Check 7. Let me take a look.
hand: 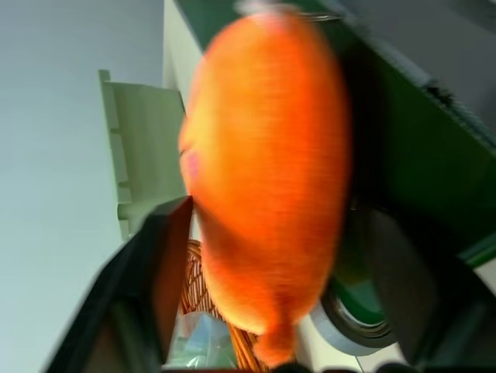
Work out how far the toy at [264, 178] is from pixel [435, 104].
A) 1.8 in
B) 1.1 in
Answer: A
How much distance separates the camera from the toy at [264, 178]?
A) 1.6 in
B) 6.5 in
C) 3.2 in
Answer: C
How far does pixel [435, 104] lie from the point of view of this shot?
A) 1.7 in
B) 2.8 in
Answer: B
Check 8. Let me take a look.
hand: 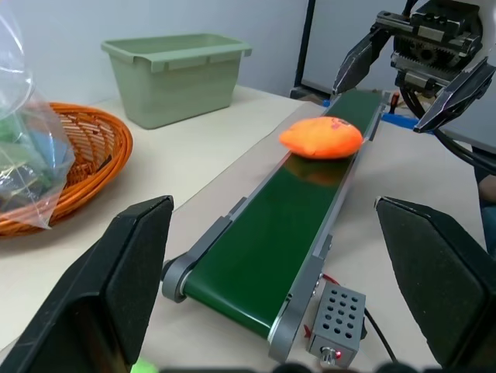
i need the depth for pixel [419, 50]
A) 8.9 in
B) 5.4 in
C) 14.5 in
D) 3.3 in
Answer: A
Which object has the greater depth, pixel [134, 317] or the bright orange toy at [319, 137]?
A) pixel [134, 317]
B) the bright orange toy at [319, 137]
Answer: B
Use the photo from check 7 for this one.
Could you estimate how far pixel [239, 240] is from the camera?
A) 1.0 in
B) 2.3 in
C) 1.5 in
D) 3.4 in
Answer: D
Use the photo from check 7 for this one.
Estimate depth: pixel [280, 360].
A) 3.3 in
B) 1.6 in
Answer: A
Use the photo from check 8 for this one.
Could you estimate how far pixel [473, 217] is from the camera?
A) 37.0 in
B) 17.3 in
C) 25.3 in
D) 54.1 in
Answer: B
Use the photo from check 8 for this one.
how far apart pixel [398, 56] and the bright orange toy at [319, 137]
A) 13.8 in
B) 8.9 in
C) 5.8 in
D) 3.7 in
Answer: C
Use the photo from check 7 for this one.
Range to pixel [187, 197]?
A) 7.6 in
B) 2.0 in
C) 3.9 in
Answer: C
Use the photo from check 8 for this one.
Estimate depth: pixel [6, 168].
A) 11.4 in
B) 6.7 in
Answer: A
